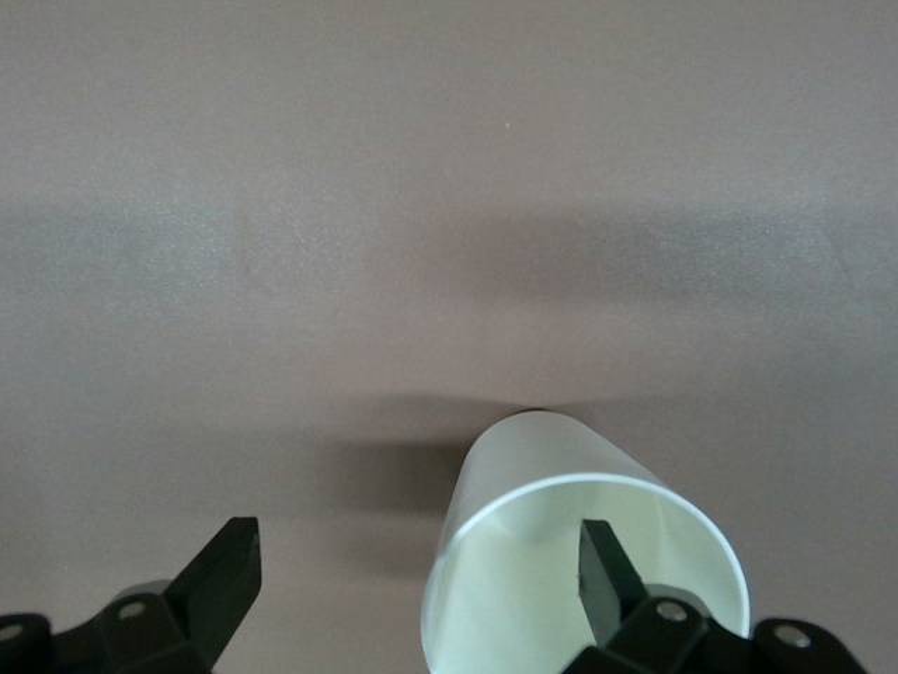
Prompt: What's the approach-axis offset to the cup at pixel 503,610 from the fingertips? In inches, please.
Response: approximately 0.3 inches

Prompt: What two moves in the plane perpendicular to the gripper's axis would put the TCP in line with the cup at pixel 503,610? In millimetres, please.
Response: 26 millimetres to the right, 24 millimetres down

